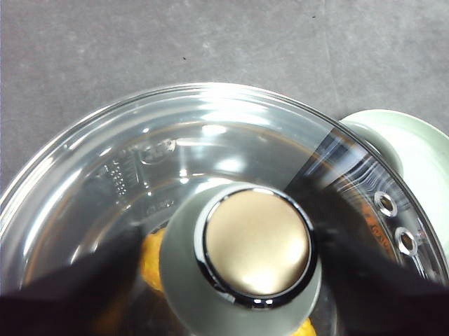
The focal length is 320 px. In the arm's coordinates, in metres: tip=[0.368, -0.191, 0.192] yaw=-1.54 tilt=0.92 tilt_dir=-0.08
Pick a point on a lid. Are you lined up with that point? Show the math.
Lid: at (125, 167)
Going straight down, the gripper lands at: (229, 232)
Gap right in the image ≈ -0.061 m
Gap up in the image ≈ 0.065 m
Image right, in the arm's axes = (cos(yaw), sin(yaw)) = (cos(-1.54), sin(-1.54)) = (0.031, -1.000)
Image up, in the arm's axes = (-sin(yaw), cos(yaw)) = (1.000, 0.031)
Move = gap right × image right + gap up × image up = -0.061 × (0.031, -1.000) + 0.065 × (1.000, 0.031) = (0.063, 0.063) m
New position = tip + move = (0.368, -0.191) + (0.063, 0.063) = (0.431, -0.128) m
Distance to move = √(0.063² + 0.063²) = 0.089 m
Lined up (within 0.02 m)? 0.089 ≥ 0.02, so no
